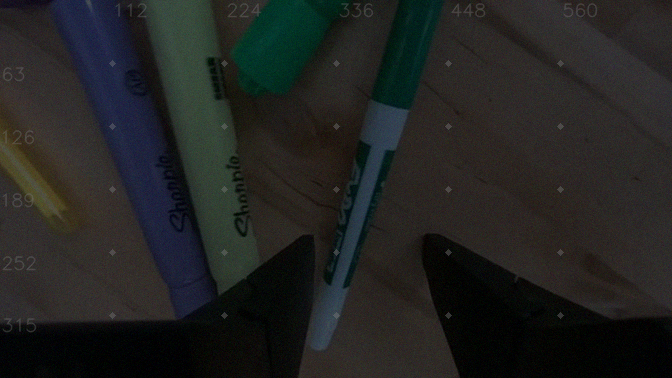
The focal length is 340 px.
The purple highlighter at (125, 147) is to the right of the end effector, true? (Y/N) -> N.
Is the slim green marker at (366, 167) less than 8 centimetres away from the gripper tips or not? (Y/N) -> Y.
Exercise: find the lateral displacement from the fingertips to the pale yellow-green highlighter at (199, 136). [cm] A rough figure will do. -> 5 centimetres left, more or less.
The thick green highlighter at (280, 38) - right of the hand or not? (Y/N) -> N.
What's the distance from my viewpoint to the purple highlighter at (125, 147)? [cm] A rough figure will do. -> Looks like 9 centimetres.
